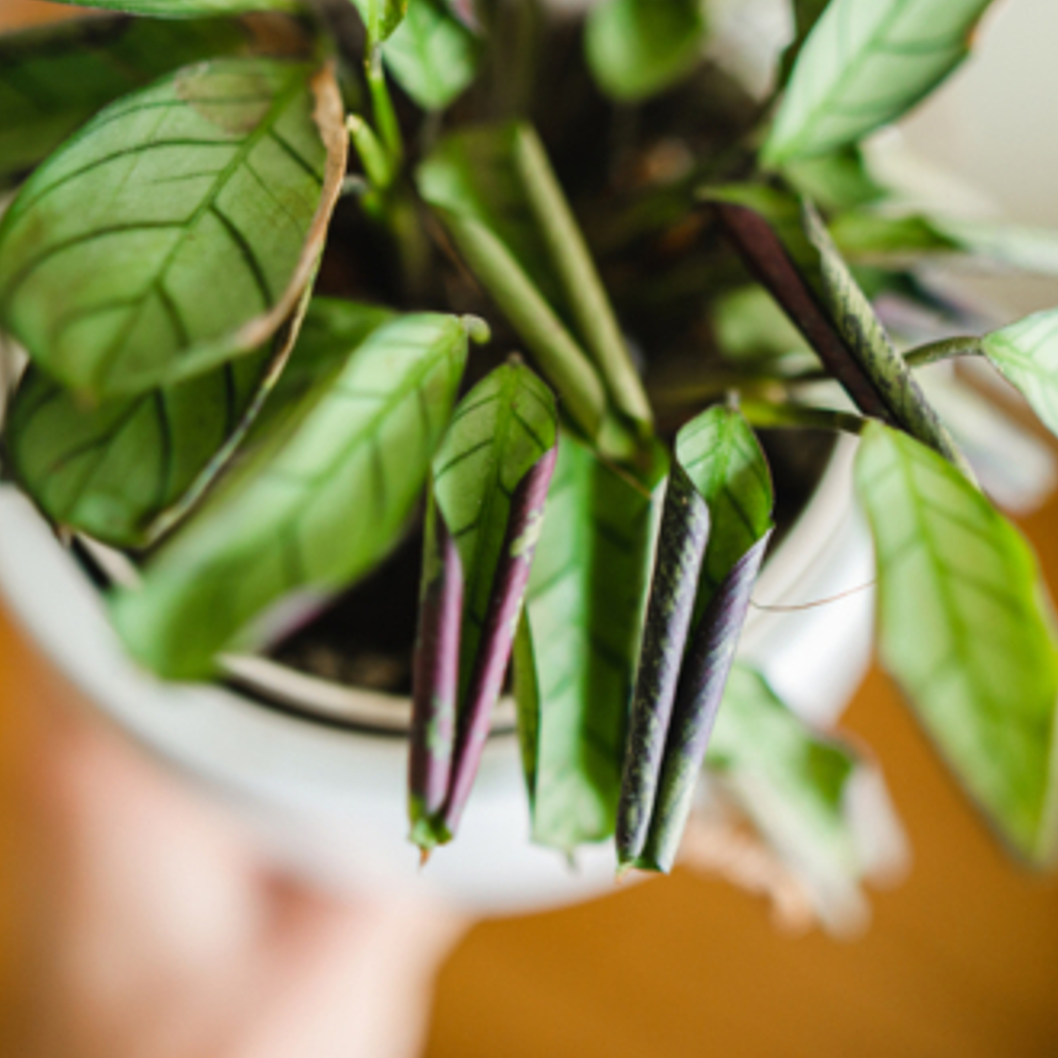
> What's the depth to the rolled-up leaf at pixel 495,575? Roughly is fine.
205 mm
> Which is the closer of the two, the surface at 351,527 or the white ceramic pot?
the surface at 351,527
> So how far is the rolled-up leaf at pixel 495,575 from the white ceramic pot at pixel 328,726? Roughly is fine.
85 mm
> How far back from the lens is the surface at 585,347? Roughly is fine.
249 mm
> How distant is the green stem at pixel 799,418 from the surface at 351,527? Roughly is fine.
81 mm
